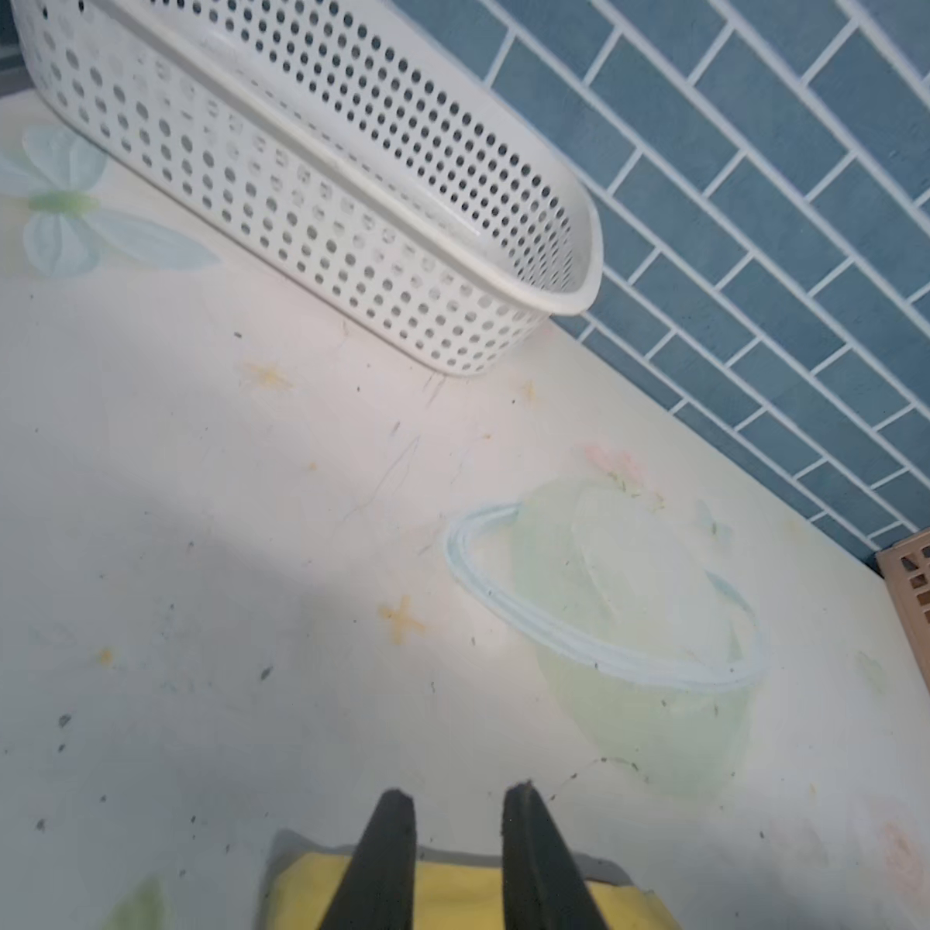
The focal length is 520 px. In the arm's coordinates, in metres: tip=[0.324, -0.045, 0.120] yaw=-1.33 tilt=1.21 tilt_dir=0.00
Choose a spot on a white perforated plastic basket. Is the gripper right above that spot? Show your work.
White perforated plastic basket: pixel (234, 94)
Spot straight below the gripper: (275, 850)
Offset right in the picture ~ -0.099 m
Offset up in the picture ~ 0.260 m
Picture right, in the arm's axes = (cos(yaw), sin(yaw)) = (cos(-1.33), sin(-1.33)) = (0.238, -0.971)
Picture up, in the arm's axes = (-sin(yaw), cos(yaw)) = (0.971, 0.238)
Move = offset right * picture right + offset up * picture up = -0.099 * (0.238, -0.971) + 0.260 * (0.971, 0.238) = (0.229, 0.158) m
Target = tip + move = (0.324, -0.045) + (0.229, 0.158) = (0.553, 0.113) m
Length of the move = sqrt(0.229**2 + 0.158**2) = 0.278 m
Lined up (within 0.02 m)? 0.278 >= 0.02, so no
